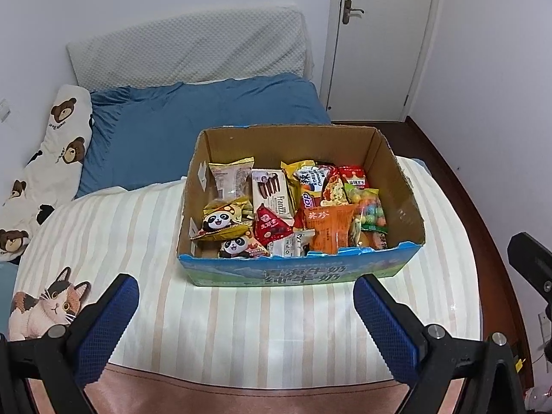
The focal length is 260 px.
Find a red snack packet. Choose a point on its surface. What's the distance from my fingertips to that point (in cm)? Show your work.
Where the fingertips would meet: pixel (243, 274), depth ~ 13.1 cm
Red snack packet: pixel (270, 229), depth ~ 36.7 cm
Ahead = object depth - fingertip depth = 36.7 - 13.1 = 23.6 cm
Right of the fingertips ~ 3.7 cm
Down from the fingertips ~ -0.2 cm
Distance = sqrt(ahead**2 + right**2 + down**2) = sqrt(23.6**2 + 3.7**2 + (-0.2)**2) = 23.9 cm
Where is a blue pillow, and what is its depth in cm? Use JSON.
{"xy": [144, 132], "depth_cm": 116.8}
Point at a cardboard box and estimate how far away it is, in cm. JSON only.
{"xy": [362, 146], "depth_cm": 44.8}
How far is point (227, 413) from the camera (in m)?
0.258
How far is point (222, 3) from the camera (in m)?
1.285
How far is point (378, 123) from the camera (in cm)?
210.7
